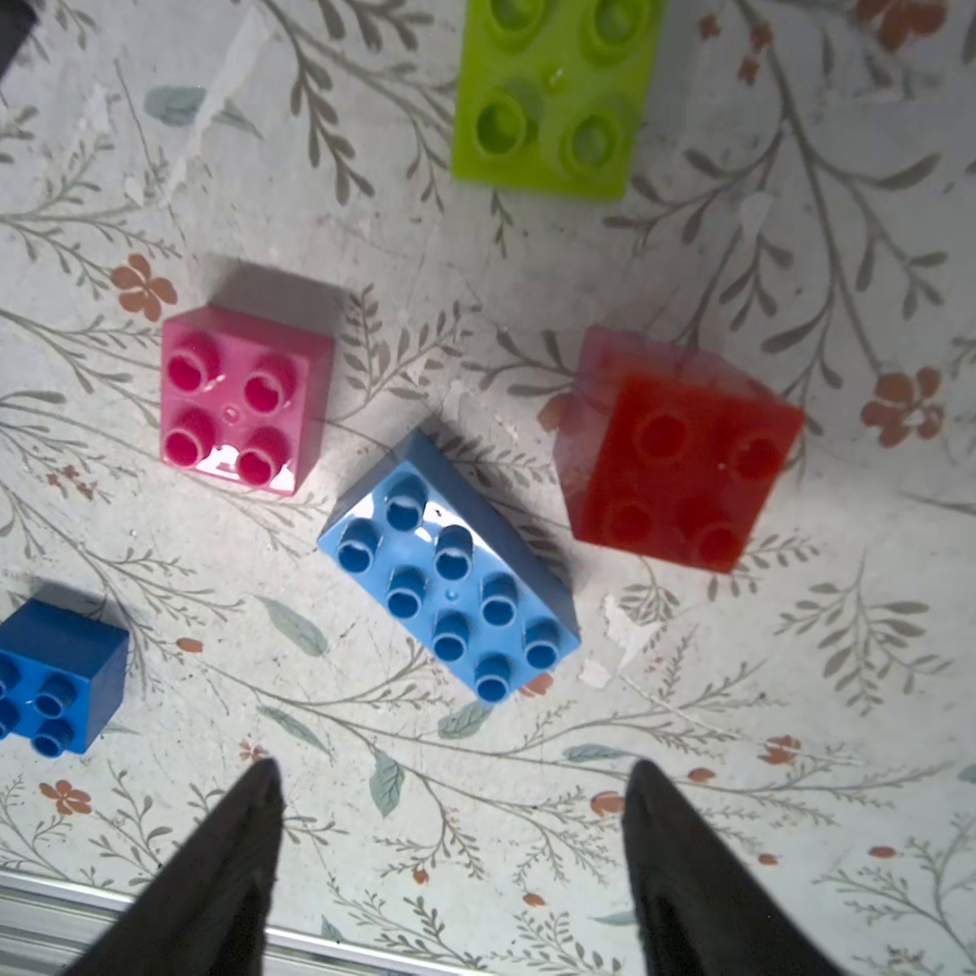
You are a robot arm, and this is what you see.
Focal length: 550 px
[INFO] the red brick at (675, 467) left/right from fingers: Right 0.036 meters.
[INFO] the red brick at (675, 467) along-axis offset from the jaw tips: 0.022 meters.
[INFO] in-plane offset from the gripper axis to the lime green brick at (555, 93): Right 0.015 meters, then up 0.101 meters.
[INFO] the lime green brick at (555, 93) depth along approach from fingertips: 0.047 meters.
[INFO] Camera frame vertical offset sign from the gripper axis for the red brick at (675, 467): Up.
